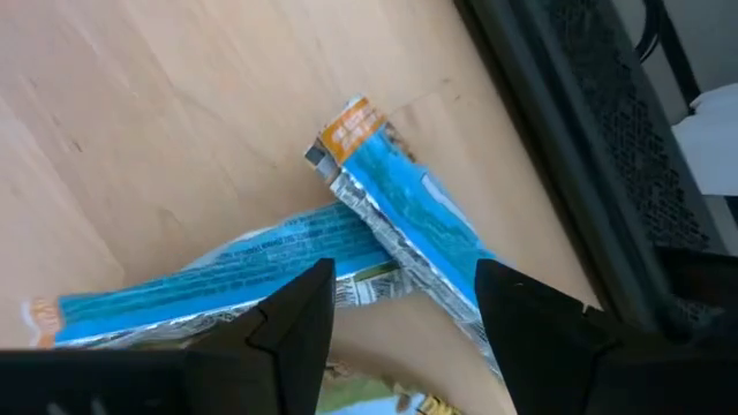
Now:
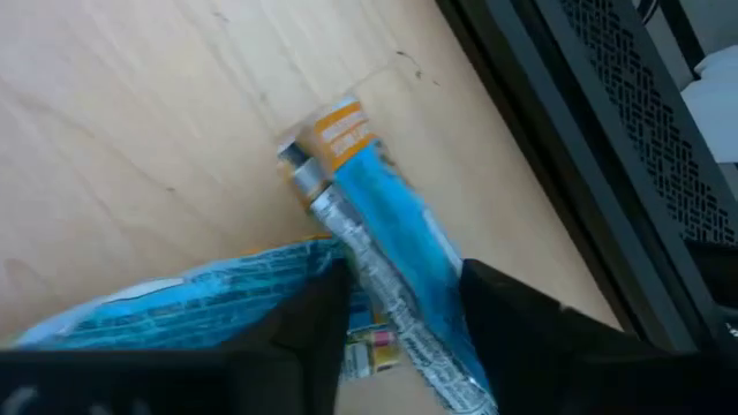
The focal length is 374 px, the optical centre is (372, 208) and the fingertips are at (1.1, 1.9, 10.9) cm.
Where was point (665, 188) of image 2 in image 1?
[653, 211]
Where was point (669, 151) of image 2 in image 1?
[658, 178]
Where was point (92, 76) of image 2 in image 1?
[226, 78]
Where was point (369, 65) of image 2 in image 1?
[422, 88]
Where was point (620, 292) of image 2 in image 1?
[599, 273]
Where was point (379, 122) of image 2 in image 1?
[427, 131]
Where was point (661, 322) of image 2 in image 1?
[629, 299]
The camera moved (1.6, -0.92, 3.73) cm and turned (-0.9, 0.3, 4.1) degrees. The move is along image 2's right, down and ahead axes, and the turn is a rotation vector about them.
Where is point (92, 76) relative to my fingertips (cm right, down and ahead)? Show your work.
Match in image 1: (226, 78)
Lens distortion: small
Without the rotation = (226, 78) rotated by (0.9, -0.3, -4.1) degrees = (214, 82)
Shift in x = 214 - 92 = 122 px
Pixels from centre = 214 - 372 = -158 px
Depth = (focal length × move right - pixels from centre × move ahead) / shift = (374 × 1.6 - (-158) × 3.73) / 122 = (598.4 - (-589.34)) / 122 = 1187.74 / 122 = 9.7 cm
Right of the camera = (x - centre x) × depth / focal length = (92 - 372) × 9.7 / 374 = -7.3 cm
Down from the camera = (y - centre y) × depth / focal length = (76 - 208) × 9.7 / 374 = -3.4 cm
Offset = (right, down, depth) - fingertips = (-7.3, -3.4, 9.7) - (1.1, 1.9, 10.9) = (-8.4, -5.3, -1.2) cm
If I closed now, would that point be between the fingertips? no
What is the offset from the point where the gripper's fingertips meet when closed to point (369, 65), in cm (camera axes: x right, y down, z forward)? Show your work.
Match in image 1: (422, 88)
Lens distortion: small
Without the rotation = (422, 88) rotated by (0.9, -0.3, -4.1) degrees = (411, 78)
Shift in x = 411 - 369 = 42 px
Pixels from centre = 411 - 372 = 39 px
Depth = (focal length × move right - pixels from centre × move ahead) / shift = (374 × 1.6 - 39 × 3.73) / 42 = (598.4 - 145.47) / 42 = 452.93 / 42 = 10.8 cm
Right of the camera = (x - centre x) × depth / focal length = (369 - 372) × 10.8 / 374 = -0.1 cm
Down from the camera = (y - centre y) × depth / focal length = (65 - 208) × 10.8 / 374 = -4.1 cm
Offset = (right, down, depth) - fingertips = (-0.1, -4.1, 10.8) - (1.1, 1.9, 10.9) = (-1.2, -6.0, -0.1) cm
If I closed now, would that point be between the fingertips? no
